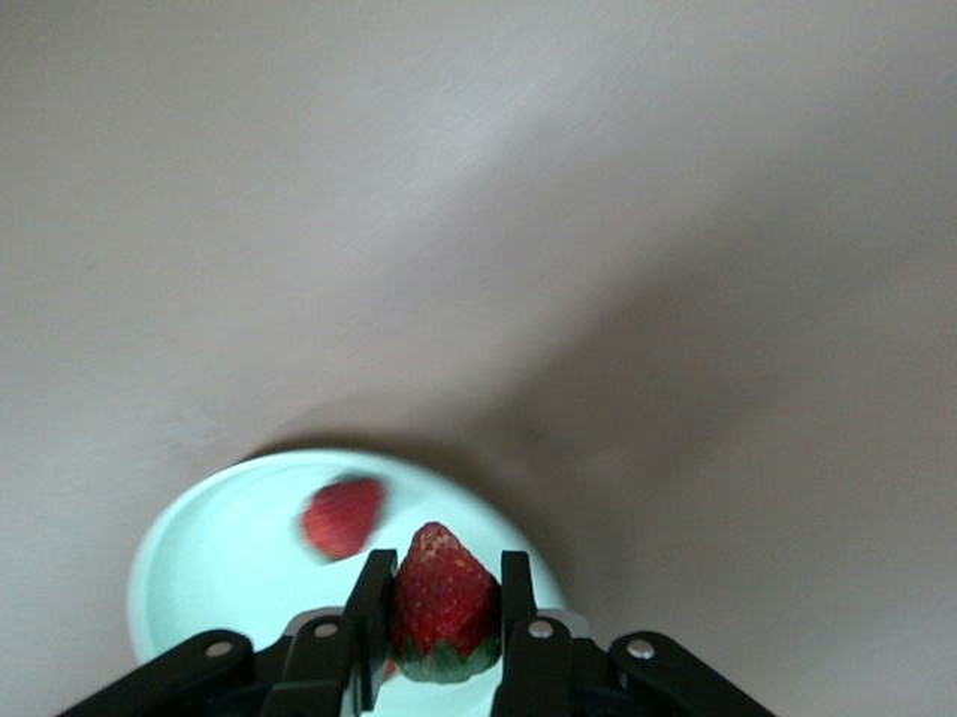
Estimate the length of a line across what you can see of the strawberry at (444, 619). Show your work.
Actual span ≈ 3.9 cm
Endpoints: (444, 526), (444, 683)
Span in the image = 683 - 526 = 157 px
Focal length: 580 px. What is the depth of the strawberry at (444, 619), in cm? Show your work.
Distance = focal length * actual span / span in the image = 580 * 3.9 / 157 = 14.4 cm
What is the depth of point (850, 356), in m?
0.225
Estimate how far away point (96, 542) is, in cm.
28.6
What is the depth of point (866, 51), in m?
0.194
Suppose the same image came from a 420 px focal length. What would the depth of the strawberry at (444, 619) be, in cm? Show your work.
Distance = focal length * actual span / span in the image = 420 * 3.9 / 157 = 10.4 cm
